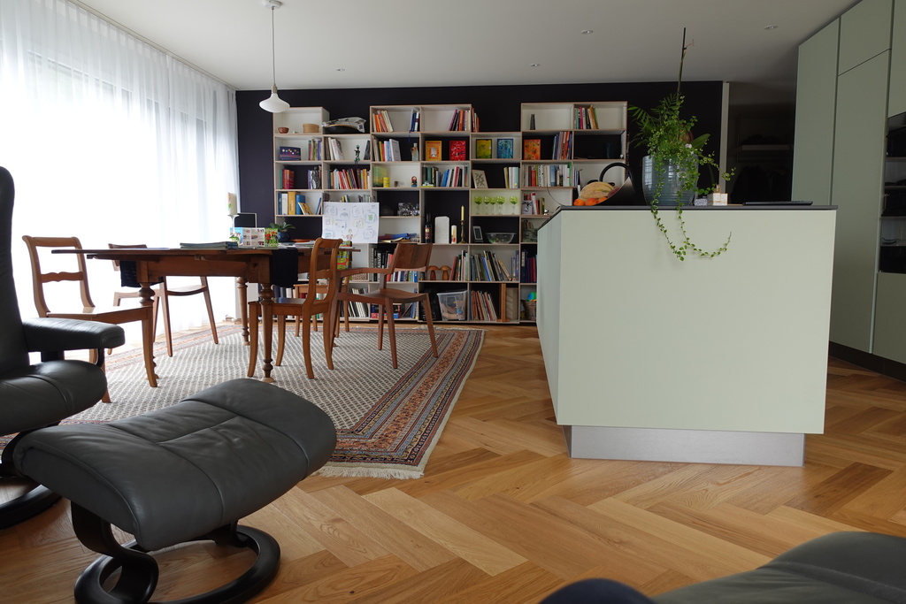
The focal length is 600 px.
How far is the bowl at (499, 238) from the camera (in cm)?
633.3
